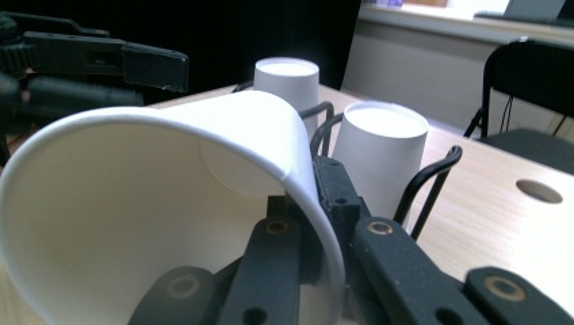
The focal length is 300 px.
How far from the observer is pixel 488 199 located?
14.24 inches

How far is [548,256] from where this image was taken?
0.951 feet

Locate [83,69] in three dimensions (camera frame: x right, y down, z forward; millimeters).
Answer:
(-120, -54, 172)

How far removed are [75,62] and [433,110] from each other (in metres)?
1.690

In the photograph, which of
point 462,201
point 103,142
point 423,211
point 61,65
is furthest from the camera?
point 462,201

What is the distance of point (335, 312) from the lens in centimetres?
7.1

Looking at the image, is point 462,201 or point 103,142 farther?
point 462,201

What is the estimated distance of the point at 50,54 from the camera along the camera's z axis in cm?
16.1

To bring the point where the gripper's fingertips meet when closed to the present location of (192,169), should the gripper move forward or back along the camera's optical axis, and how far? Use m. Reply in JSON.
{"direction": "forward", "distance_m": 0.040}

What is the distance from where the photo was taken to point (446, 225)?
0.317 metres

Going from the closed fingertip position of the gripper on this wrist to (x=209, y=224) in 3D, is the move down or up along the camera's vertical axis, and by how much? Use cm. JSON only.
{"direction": "down", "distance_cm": 2.4}

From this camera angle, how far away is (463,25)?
134.7 cm

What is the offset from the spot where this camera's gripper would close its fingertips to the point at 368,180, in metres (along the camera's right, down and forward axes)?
(0.043, 0.005, 0.073)

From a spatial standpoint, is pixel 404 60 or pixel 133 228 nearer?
pixel 133 228

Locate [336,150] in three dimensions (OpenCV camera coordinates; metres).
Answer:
(0.034, -0.008, 0.202)

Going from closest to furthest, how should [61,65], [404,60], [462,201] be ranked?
[61,65] → [462,201] → [404,60]

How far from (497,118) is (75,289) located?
166.7cm

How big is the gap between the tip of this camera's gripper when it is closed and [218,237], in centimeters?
5.8

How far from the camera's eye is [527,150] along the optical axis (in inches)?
38.73

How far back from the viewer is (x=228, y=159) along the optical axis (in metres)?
0.166

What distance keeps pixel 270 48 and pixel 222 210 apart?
3.474ft

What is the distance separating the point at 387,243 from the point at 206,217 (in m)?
0.105

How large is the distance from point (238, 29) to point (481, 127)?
929 mm

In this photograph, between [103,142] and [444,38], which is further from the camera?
[444,38]

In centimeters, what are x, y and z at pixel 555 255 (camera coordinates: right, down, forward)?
(26.8, 9.3, 29.2)

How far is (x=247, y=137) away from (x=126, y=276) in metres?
0.074

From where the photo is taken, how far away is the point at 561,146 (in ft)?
3.336
